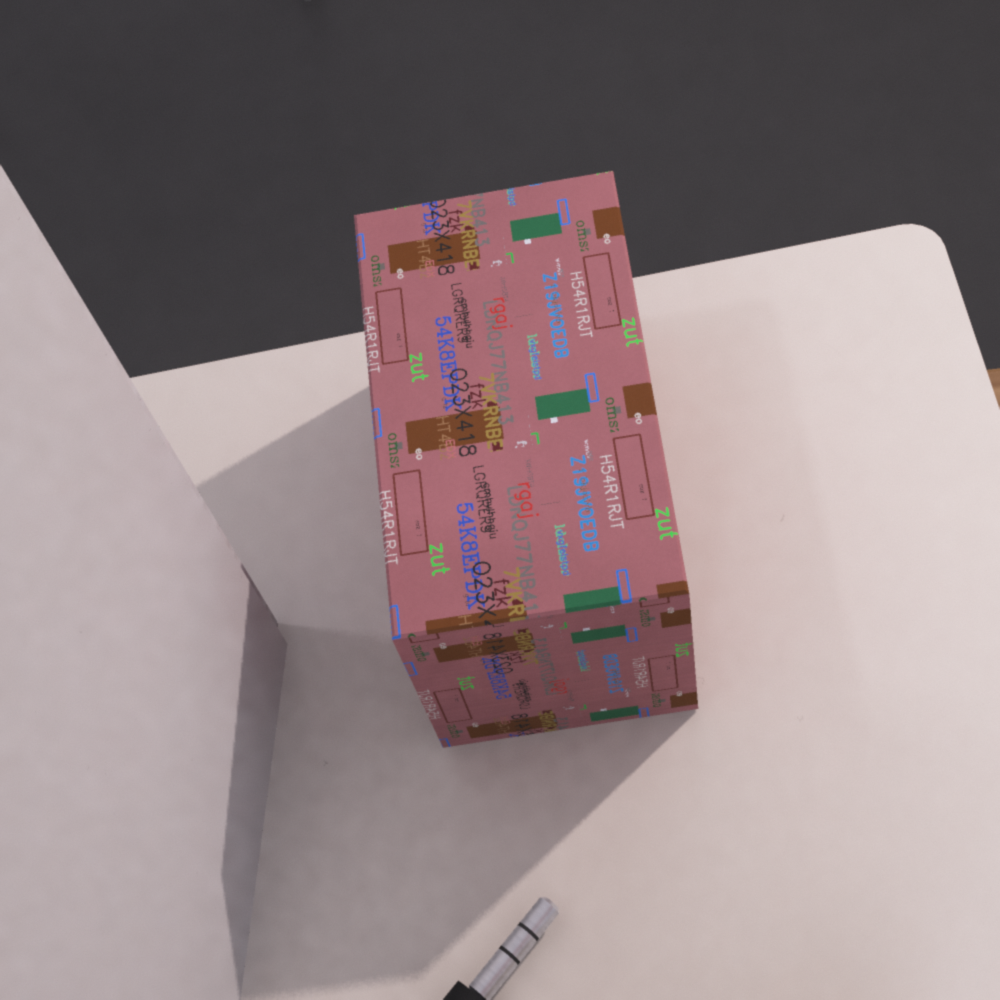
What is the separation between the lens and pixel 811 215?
1.628 metres

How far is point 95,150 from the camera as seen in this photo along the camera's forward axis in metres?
1.777

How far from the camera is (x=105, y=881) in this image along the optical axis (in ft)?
1.167

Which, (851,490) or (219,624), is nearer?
(219,624)

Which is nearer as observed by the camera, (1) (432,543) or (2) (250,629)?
(1) (432,543)

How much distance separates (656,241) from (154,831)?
4.300ft

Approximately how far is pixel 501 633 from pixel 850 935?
0.120 meters

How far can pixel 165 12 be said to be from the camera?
1.853m

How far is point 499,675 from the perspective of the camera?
17.03 inches

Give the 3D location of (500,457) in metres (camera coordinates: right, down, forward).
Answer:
(0.000, -0.010, 0.424)

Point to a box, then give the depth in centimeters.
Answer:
[521,464], 42.3 centimeters

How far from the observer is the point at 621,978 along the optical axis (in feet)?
1.441

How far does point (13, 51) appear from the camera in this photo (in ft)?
6.087

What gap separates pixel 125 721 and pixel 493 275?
154 mm

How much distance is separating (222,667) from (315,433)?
0.111 meters

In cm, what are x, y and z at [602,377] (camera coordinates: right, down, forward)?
(2.5, -3.0, 43.1)

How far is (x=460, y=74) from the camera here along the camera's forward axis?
5.779ft
